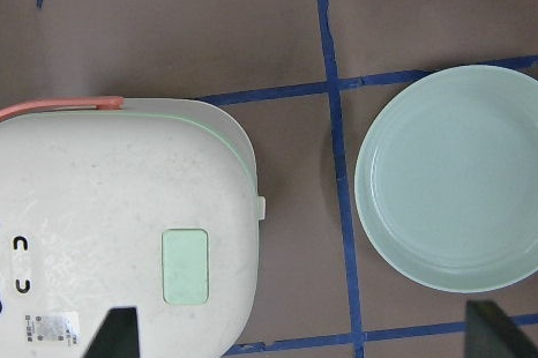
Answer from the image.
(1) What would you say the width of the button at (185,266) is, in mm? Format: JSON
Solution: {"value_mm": 26}
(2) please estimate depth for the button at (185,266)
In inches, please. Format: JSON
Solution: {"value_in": 11.9}
